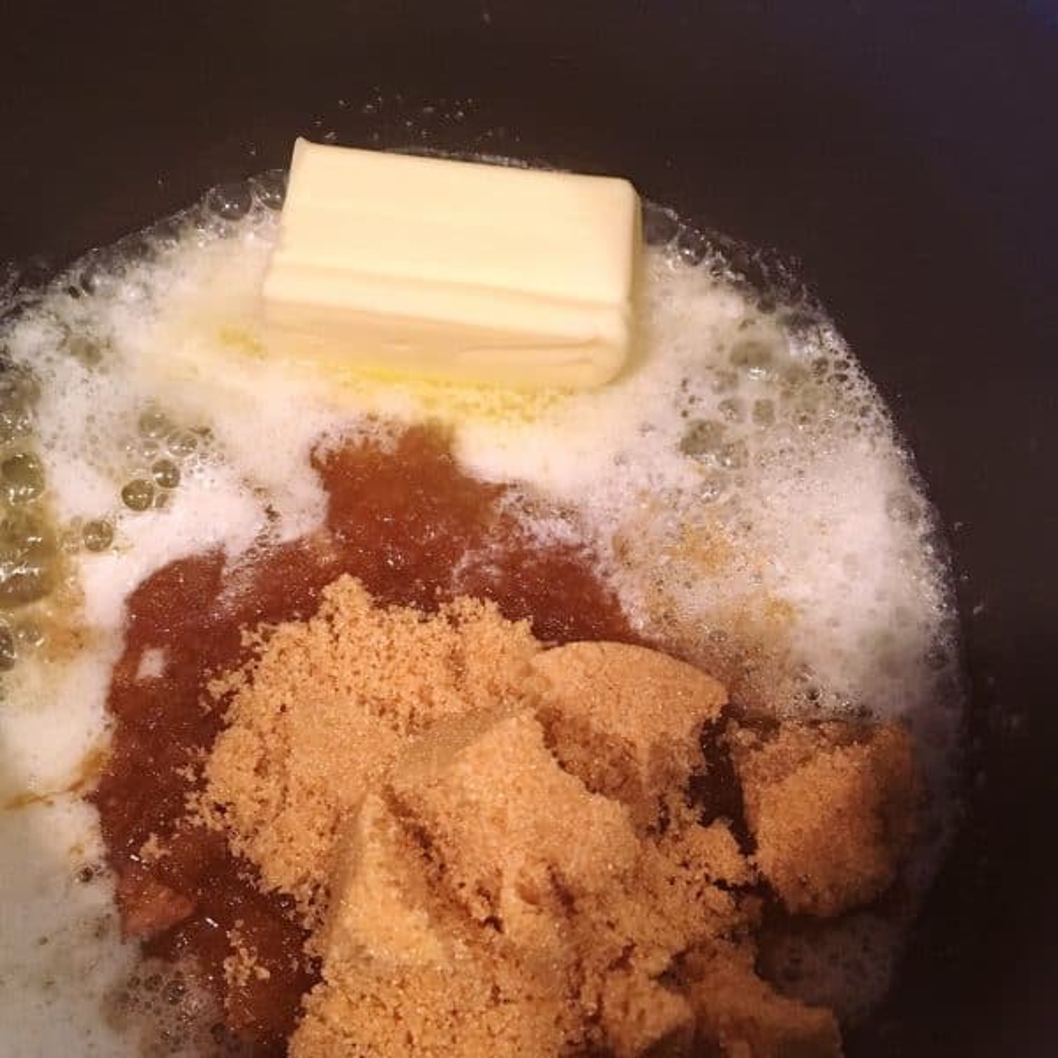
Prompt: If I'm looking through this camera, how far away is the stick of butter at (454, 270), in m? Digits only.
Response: 0.414

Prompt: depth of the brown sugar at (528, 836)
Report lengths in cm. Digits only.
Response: 36.9

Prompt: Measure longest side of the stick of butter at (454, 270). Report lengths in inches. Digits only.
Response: 3.2

